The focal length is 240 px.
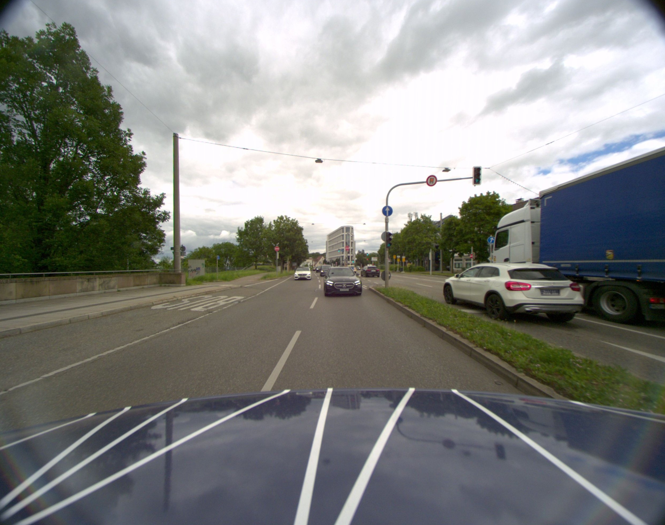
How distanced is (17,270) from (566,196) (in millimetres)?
24294

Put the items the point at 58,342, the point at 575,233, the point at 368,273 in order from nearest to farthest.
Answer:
1. the point at 58,342
2. the point at 575,233
3. the point at 368,273

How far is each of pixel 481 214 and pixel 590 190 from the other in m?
27.3

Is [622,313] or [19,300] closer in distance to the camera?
[622,313]

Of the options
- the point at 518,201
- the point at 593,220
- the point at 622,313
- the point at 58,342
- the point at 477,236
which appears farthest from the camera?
the point at 518,201

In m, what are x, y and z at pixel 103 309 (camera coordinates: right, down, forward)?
(-8.19, 1.67, 8.53)

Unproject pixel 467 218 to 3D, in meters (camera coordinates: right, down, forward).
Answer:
(17.97, -5.90, 32.73)

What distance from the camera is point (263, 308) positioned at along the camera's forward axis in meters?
9.79

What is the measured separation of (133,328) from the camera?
264 inches

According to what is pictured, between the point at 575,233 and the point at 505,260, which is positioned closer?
the point at 575,233

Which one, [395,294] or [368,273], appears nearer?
[395,294]

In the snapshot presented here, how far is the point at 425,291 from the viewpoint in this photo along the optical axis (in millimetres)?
15344

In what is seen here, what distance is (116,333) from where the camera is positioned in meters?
6.16

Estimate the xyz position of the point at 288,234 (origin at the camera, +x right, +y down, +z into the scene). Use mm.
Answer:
(-6248, -3839, 34220)

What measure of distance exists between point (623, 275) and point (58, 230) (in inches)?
831

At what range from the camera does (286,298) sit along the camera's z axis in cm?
1288

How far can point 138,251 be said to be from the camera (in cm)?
1786

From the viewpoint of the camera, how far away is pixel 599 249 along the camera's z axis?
6523 millimetres

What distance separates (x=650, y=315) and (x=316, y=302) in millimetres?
9803

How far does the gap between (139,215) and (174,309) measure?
11774 mm

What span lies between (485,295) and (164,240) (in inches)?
2036

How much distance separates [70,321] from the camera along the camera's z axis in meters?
6.69

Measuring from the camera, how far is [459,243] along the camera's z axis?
37.8 metres
